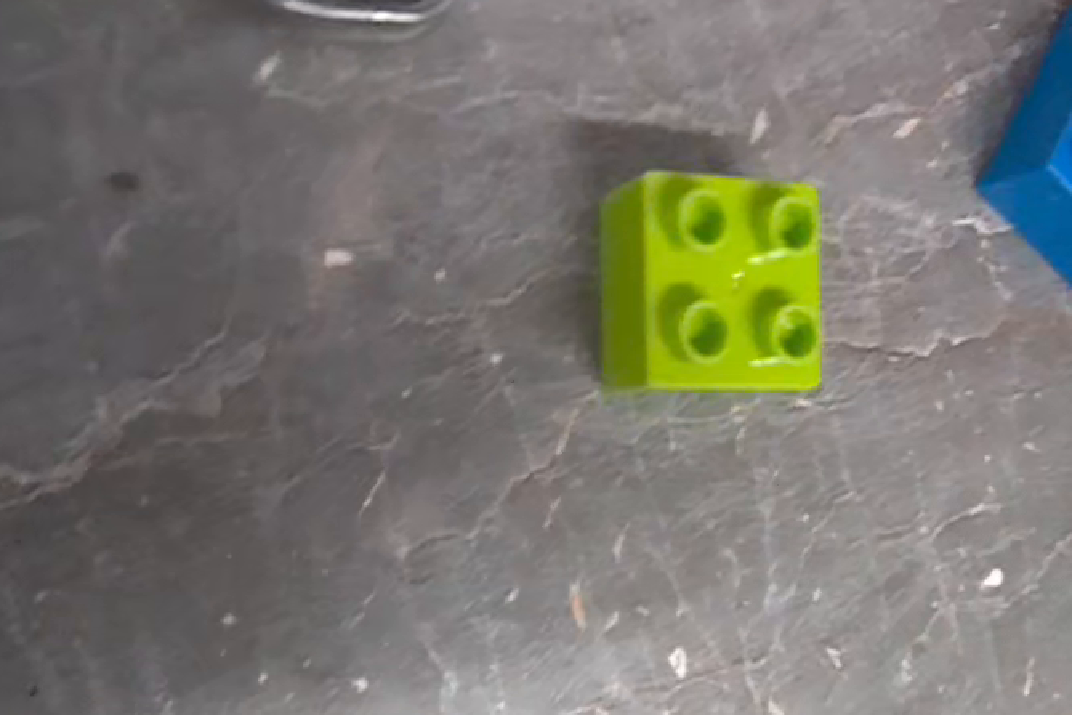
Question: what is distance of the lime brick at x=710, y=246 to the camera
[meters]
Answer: Roughly 0.164 m.

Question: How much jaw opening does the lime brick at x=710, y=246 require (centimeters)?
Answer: roughly 3.5 cm

